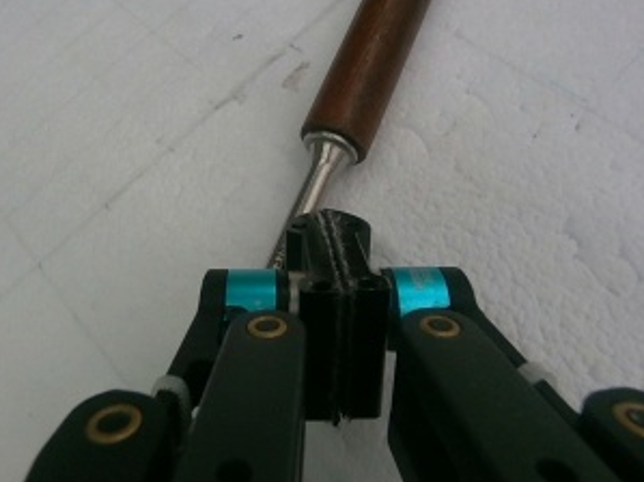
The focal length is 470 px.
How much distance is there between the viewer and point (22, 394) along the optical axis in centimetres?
10.5

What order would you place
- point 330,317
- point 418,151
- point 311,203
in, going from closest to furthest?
point 330,317, point 311,203, point 418,151

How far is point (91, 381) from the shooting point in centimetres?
10.6

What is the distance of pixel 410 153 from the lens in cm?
12.4

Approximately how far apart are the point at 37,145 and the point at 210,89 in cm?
5.6

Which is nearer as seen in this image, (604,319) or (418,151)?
(604,319)

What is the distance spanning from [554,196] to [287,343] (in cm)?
8.2

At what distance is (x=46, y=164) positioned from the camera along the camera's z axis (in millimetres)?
131

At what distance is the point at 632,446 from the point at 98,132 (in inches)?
5.49

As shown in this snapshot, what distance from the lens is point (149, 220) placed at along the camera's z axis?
0.122m

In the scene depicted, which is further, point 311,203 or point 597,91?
point 597,91

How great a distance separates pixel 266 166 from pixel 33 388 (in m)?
0.080

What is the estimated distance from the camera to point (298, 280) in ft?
0.273

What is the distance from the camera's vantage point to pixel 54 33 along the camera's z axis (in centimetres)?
15.0

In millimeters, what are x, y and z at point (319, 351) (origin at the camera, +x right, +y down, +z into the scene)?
(-1, 18, 77)

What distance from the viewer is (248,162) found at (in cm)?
12.6

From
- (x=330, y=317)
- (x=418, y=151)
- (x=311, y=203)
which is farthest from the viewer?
(x=418, y=151)

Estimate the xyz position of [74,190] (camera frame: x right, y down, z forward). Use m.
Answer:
(-0.071, -0.014, 0.127)

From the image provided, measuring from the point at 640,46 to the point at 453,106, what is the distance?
0.166 feet

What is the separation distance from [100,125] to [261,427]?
0.117 metres

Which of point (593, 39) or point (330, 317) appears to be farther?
point (593, 39)

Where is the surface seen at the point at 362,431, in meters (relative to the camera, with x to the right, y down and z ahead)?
(0.008, 0.039, 0.097)

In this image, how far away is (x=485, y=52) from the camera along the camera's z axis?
133mm
